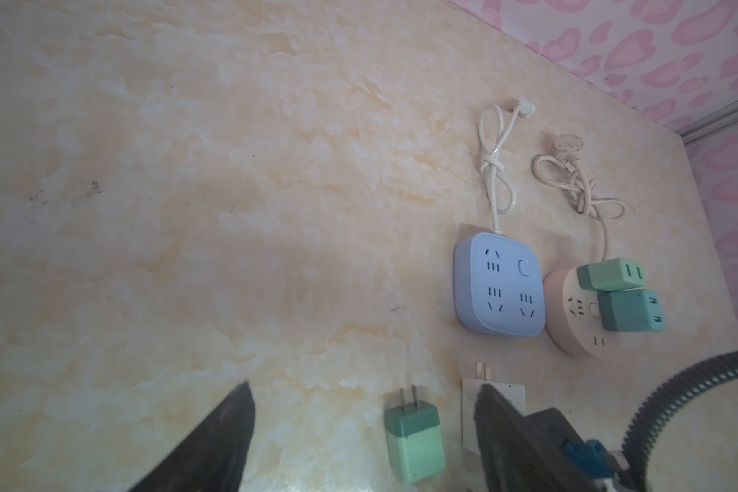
The forward distance from the fingertips along the gripper's pointing direction to the teal plug at (630,309) is 179 mm.
The lateral correction needed for the teal plug at (630,309) is to the right.
Straight-line range from the fingertips to the green plug at (410,421): 163 mm.
